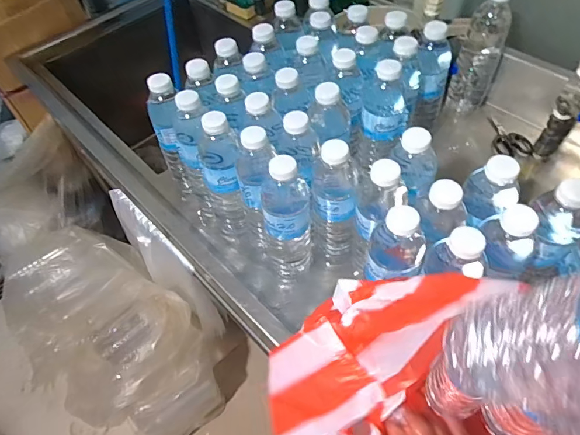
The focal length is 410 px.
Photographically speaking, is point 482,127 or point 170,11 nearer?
point 482,127

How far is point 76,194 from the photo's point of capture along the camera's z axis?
1.287 metres

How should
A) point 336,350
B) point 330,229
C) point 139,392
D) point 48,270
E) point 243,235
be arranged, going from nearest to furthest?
point 336,350
point 330,229
point 243,235
point 139,392
point 48,270

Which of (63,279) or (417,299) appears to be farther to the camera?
(63,279)

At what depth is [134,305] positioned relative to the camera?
1268 mm

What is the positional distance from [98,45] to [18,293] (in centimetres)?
72.9

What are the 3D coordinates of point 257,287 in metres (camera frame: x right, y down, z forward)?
(-0.047, 0.103, 0.598)

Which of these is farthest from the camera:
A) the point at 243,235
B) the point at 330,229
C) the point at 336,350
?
the point at 243,235

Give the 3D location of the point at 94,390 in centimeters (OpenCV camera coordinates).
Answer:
(-58.1, 51.3, 121.0)

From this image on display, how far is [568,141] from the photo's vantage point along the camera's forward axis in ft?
2.260

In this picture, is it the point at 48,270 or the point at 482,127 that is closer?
the point at 482,127

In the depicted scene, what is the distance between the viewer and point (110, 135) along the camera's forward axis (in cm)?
81.7

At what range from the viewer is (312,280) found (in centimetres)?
62.1

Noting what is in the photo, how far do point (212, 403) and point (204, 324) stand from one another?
0.706 ft

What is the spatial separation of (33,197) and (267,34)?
0.963 metres

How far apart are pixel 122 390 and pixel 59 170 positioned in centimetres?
67.6

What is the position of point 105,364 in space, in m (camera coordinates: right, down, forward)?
(-0.562, 0.448, 1.241)

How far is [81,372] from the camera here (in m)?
1.191

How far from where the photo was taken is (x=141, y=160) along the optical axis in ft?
2.521

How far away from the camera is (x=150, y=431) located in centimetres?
110.7

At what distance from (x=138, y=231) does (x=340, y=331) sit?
93.1cm

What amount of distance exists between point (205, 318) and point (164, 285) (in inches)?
6.11

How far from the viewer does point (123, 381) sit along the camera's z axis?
101.7cm
